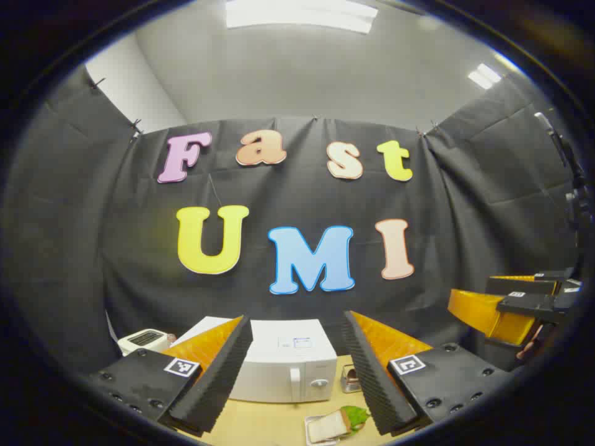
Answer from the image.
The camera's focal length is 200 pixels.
> Is it the white microwave oven at (287, 362) or pixel (219, 188) that's closer to the camera?
white microwave oven at (287, 362)
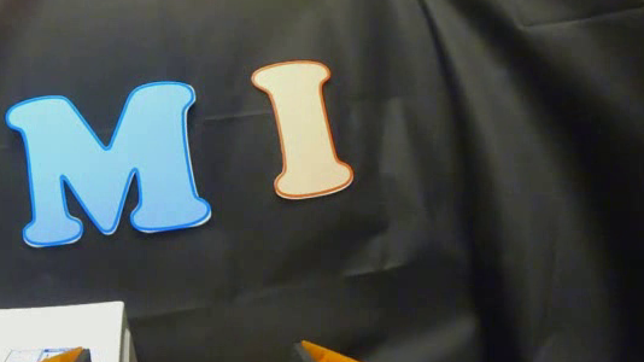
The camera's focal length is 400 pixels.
> Is it pixel (403, 250) or pixel (253, 247) that's closer to the camera?
pixel (253, 247)
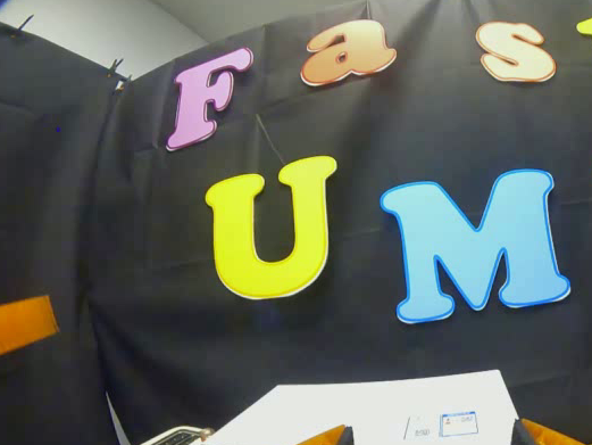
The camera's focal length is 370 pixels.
> Is it the microwave at (390, 428) or the white toaster-like box at (164, 444) that's closer to the camera?
microwave
